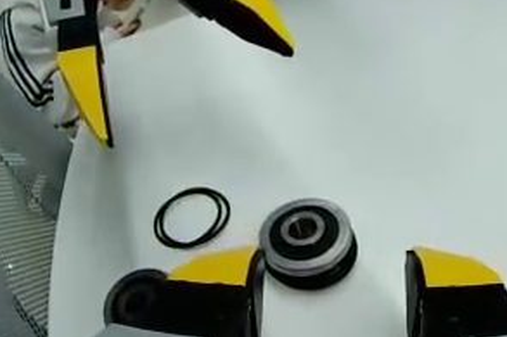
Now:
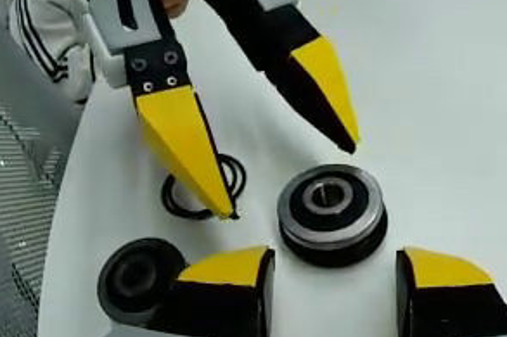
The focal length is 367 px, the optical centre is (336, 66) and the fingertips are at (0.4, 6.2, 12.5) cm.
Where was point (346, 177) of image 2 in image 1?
[319, 210]
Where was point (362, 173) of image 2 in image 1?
[332, 206]
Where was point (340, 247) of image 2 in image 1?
[315, 273]
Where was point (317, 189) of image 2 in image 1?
[293, 223]
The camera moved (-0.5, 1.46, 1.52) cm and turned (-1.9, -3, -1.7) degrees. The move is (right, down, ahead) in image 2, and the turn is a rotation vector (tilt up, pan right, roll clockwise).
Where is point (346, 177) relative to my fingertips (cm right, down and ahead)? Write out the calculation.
In image 1: (319, 210)
Lens distortion: too large to triangulate
Depth ≈ 14.5 cm
Right of the camera = (x − centre x) × depth / focal length = (346 − 336) × 14.5 / 367 = 0.4 cm
Down from the camera = (y − centre y) × depth / focal length = (177 − 66) × 14.5 / 367 = 4.4 cm
Offset = (right, down, depth) − fingertips = (0.4, 4.4, 14.5) − (0.4, 6.2, 12.5) = (0.0, -1.8, 2.0) cm
Between the fingers? no
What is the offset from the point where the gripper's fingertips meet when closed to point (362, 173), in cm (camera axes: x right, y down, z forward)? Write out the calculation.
In image 1: (332, 206)
Lens distortion: too large to triangulate
Depth ≈ 14.7 cm
Right of the camera = (x − centre x) × depth / focal length = (362 − 336) × 14.7 / 367 = 1.0 cm
Down from the camera = (y − centre y) × depth / focal length = (173 − 66) × 14.7 / 367 = 4.3 cm
Offset = (right, down, depth) − fingertips = (1.0, 4.3, 14.7) − (0.4, 6.2, 12.5) = (0.6, -1.9, 2.2) cm
Between the fingers? no
